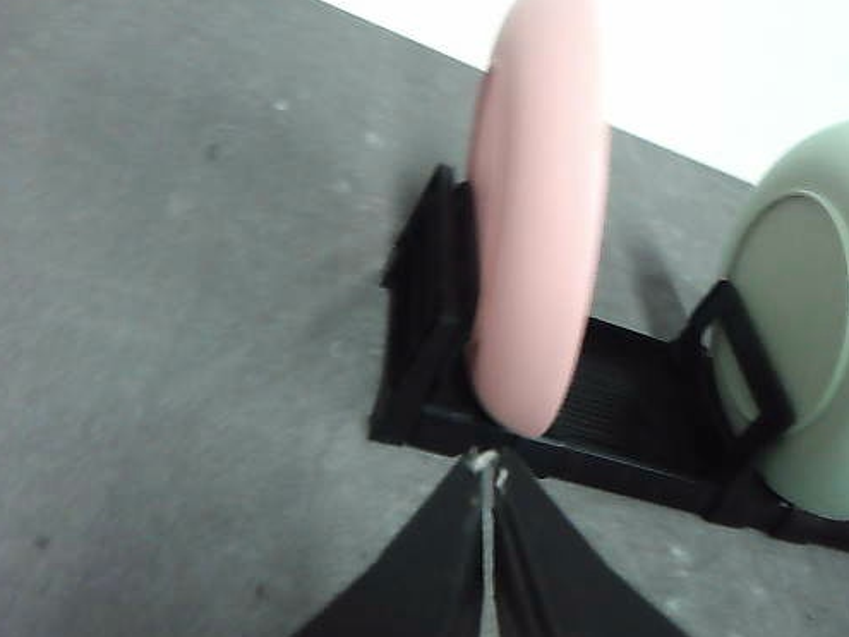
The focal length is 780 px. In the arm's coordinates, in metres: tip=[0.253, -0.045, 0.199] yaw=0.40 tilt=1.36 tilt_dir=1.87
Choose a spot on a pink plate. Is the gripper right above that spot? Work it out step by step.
Pink plate: pixel (535, 205)
Where the gripper would land: below the picture
Gap right in the picture ≈ 0.026 m
Gap up in the picture ≈ 0.147 m
Picture right, in the arm's axes = (cos(yaw), sin(yaw)) = (cos(0.40), sin(0.40)) = (0.921, 0.389)
Picture up, in the arm's axes = (-sin(yaw), cos(yaw)) = (-0.389, 0.921)
Move = gap right × picture right + gap up × picture up = 0.026 × (0.921, 0.389) + 0.147 × (-0.389, 0.921) = (-0.033, 0.146) m
Target = tip + move = (0.253, -0.045) + (-0.033, 0.146) = (0.220, 0.101) m
Distance to move = √((-0.033)² + 0.146²) = 0.150 m
Lined up (within 0.02 m)? 0.150 ≥ 0.02, so no
